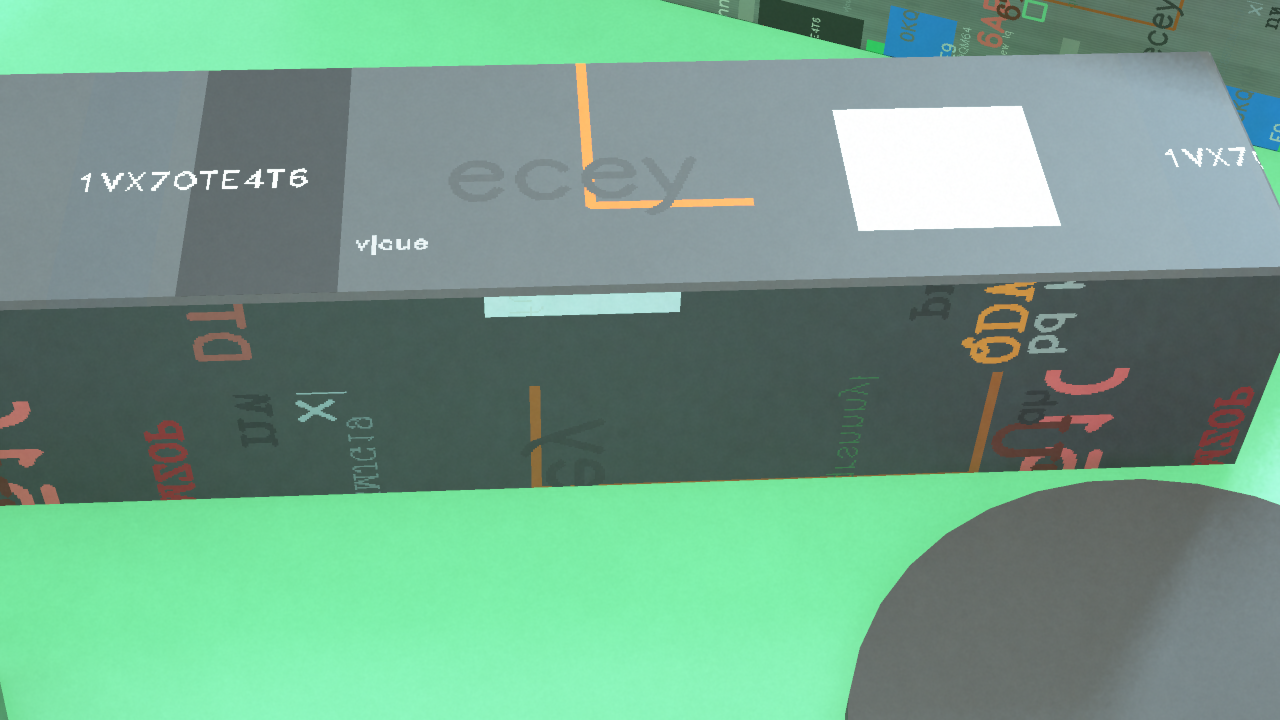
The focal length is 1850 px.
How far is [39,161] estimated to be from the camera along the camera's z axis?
0.244 m

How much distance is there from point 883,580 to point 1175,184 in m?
0.066

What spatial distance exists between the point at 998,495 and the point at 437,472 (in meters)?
0.079

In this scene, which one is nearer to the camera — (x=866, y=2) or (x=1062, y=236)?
(x=1062, y=236)

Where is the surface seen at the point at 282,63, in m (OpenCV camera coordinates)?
(-0.063, -0.052, 0.323)

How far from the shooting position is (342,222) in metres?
0.238

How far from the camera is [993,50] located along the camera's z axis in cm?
32.0

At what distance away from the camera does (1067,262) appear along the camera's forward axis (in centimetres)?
23.6

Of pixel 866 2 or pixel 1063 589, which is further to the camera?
pixel 866 2

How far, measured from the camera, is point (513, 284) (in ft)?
0.757

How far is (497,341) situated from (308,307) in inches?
0.96

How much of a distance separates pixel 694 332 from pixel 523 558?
0.040m

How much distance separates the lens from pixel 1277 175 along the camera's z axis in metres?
0.310

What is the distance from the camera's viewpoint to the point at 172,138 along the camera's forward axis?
0.814 ft

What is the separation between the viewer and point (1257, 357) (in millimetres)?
248

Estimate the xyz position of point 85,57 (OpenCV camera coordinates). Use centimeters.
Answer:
(-9.7, -5.3, 32.3)

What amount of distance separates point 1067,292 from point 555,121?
7.2cm

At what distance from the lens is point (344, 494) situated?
257mm

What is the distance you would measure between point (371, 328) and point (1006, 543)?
9.0cm

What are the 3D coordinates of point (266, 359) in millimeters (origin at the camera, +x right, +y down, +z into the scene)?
(-48, 0, 236)
